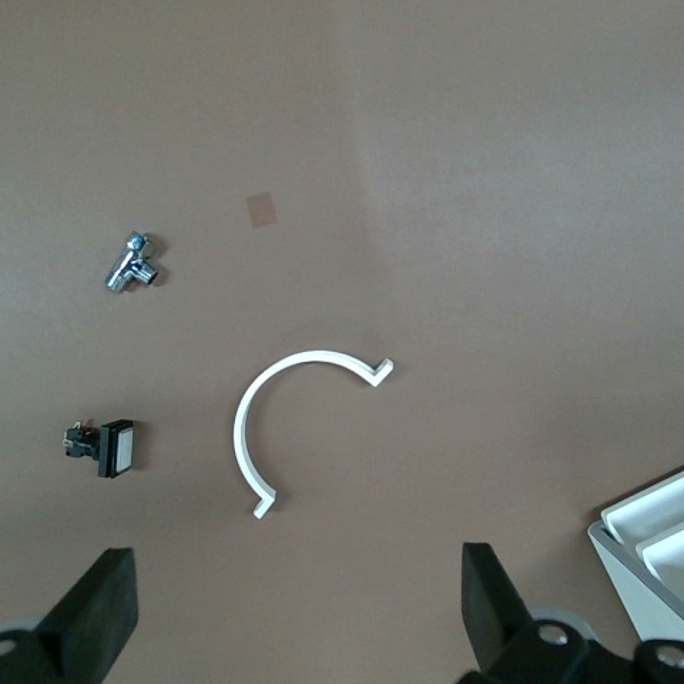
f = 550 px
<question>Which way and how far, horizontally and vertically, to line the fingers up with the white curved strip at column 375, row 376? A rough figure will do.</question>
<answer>right 46 mm, up 4 mm</answer>
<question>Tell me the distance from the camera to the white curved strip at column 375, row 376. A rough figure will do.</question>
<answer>521 mm</answer>
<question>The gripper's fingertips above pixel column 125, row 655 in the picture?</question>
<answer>yes</answer>
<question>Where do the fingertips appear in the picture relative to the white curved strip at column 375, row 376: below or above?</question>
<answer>below</answer>
